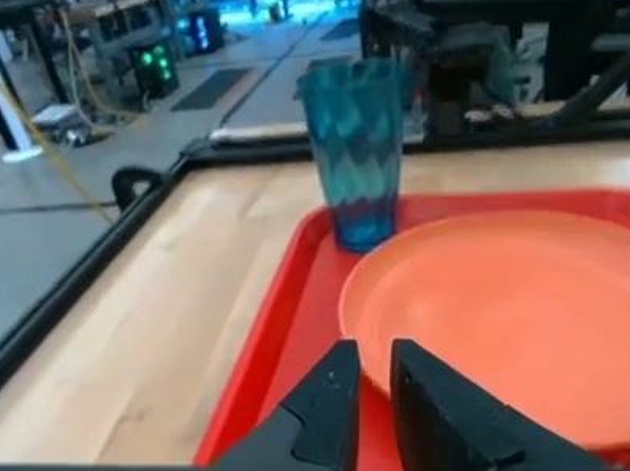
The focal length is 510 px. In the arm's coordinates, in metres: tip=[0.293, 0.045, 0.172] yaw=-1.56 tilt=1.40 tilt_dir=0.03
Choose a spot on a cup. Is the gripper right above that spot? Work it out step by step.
Cup: pixel (353, 127)
Spot straight below the gripper: below the picture
Offset right in the picture ≈ 0.009 m
Offset up in the picture ≈ 0.341 m
Picture right, in the arm's axes = (cos(yaw), sin(yaw)) = (cos(-1.56), sin(-1.56)) = (0.011, -1.000)
Picture up, in the arm's axes = (-sin(yaw), cos(yaw)) = (1.000, 0.011)
Move = offset right × picture right + offset up × picture up = 0.009 × (0.011, -1.000) + 0.341 × (1.000, 0.011) = (0.341, -0.005) m
New position = tip + move = (0.293, 0.045) + (0.341, -0.005) = (0.634, 0.040) m
Distance to move = √(0.341² + (-0.005)²) = 0.341 m
Lined up (within 0.02 m)? 0.341 ≥ 0.02, so no
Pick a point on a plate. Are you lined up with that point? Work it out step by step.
Plate: pixel (559, 316)
Spot straight below the gripper: below the picture
Offset right in the picture ≈ 0.141 m
Offset up in the picture ≈ 0.227 m
Picture right, in the arm's axes = (cos(yaw), sin(yaw)) = (cos(-1.56), sin(-1.56)) = (0.011, -1.000)
Picture up, in the arm's axes = (-sin(yaw), cos(yaw)) = (1.000, 0.011)
Move = offset right × picture right + offset up × picture up = 0.141 × (0.011, -1.000) + 0.227 × (1.000, 0.011) = (0.229, -0.139) m
New position = tip + move = (0.293, 0.045) + (0.229, -0.139) = (0.522, -0.094) m
Distance to move = √(0.229² + (-0.139)²) = 0.268 m
Lined up (within 0.02 m)? 0.268 ≥ 0.02, so no
